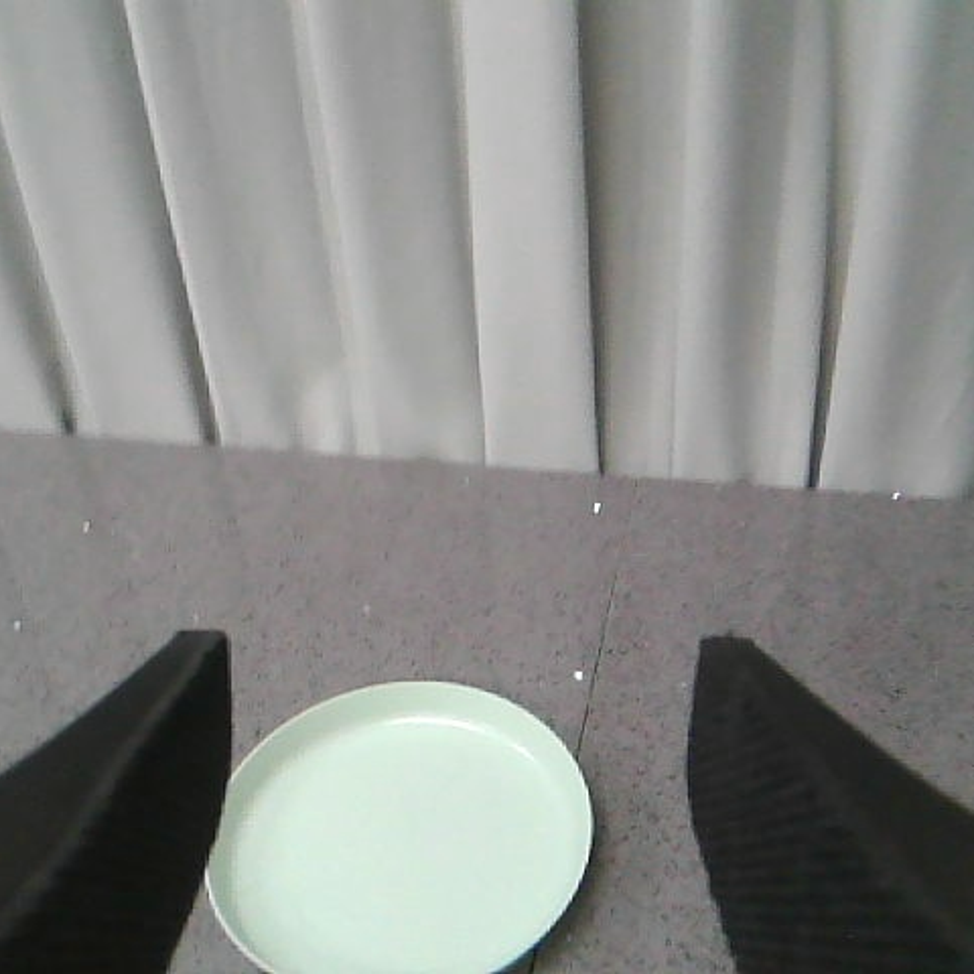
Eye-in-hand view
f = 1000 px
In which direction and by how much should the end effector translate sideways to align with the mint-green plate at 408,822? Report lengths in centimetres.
2.7 cm left, approximately.
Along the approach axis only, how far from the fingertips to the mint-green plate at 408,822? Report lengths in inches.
Around 12.1 in to go.
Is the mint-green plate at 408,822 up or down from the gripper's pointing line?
It's down.
